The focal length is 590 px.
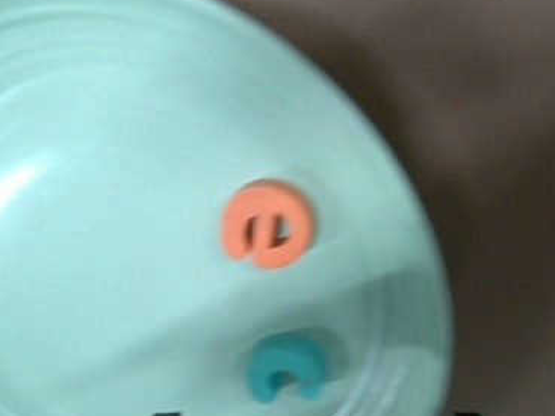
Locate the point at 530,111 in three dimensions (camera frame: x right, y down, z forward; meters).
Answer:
(0.067, -0.026, 0.148)

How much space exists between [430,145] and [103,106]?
9.1 centimetres

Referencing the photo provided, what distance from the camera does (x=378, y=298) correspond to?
0.541 feet

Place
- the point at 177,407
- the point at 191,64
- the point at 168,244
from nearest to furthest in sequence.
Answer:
the point at 191,64
the point at 168,244
the point at 177,407

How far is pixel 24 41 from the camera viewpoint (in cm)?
16.4

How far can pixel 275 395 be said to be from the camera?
188 millimetres

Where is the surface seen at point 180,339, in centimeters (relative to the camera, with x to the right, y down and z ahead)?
(-3.0, 4.2, 19.3)

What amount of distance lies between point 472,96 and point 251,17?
0.062m

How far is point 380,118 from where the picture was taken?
0.516 feet

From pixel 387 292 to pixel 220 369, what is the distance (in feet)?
0.215

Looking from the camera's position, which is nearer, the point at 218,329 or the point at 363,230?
the point at 363,230

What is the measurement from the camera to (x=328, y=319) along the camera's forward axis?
17.7cm

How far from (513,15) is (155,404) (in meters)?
0.165

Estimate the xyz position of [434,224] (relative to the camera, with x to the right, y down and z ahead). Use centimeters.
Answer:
(4.5, 0.5, 16.5)

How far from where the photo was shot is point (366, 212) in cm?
15.4

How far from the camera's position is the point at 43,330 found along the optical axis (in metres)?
0.203

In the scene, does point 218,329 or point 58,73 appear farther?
point 218,329

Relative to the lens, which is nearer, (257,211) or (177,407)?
(257,211)

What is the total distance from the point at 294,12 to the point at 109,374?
132mm

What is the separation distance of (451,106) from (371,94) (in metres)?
0.022

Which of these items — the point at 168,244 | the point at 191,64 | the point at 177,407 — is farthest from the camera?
the point at 177,407

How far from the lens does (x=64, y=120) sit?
0.175 metres

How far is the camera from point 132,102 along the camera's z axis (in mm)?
167
